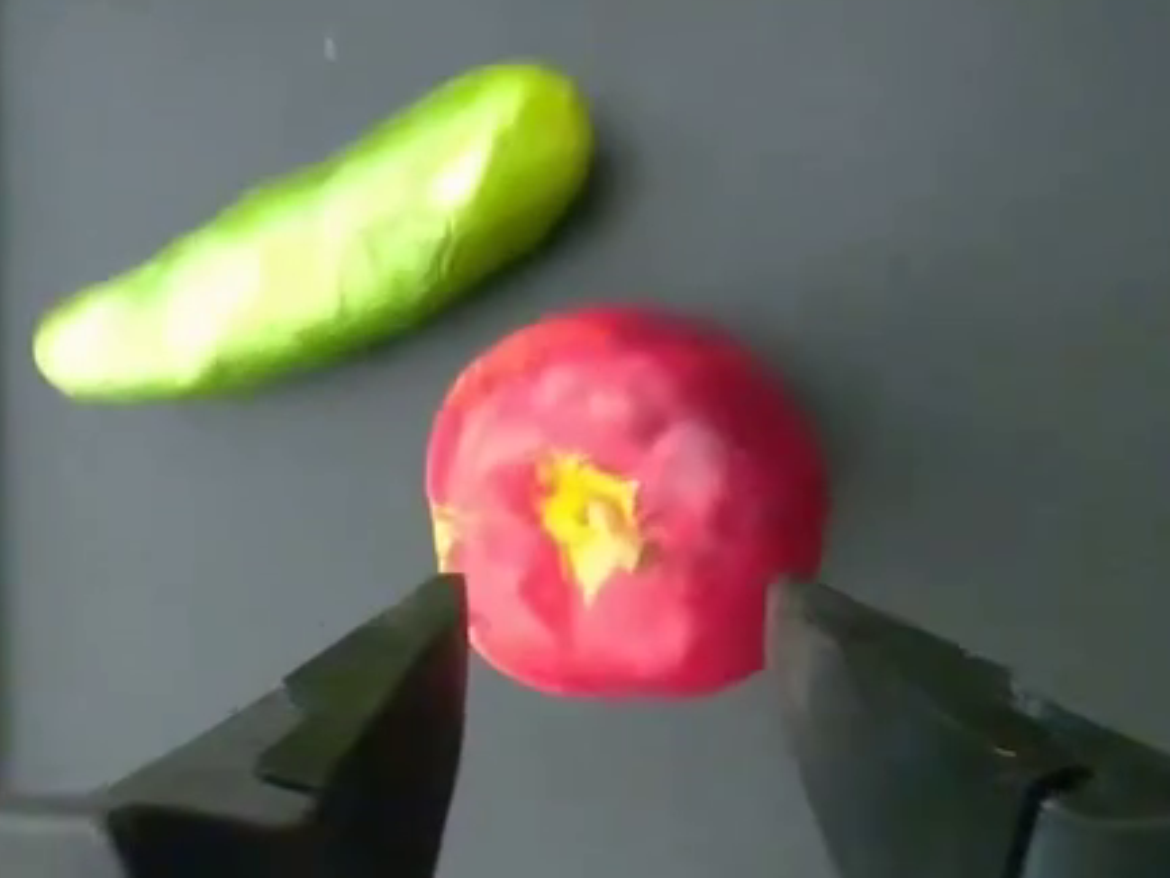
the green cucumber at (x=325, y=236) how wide 4.4 centimetres or so.
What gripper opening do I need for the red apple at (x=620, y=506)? About 7.2 centimetres, judging by the image.
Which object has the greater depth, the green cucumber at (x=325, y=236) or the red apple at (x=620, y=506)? The green cucumber is further.
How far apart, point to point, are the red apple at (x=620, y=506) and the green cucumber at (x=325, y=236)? roughly 10.0 centimetres
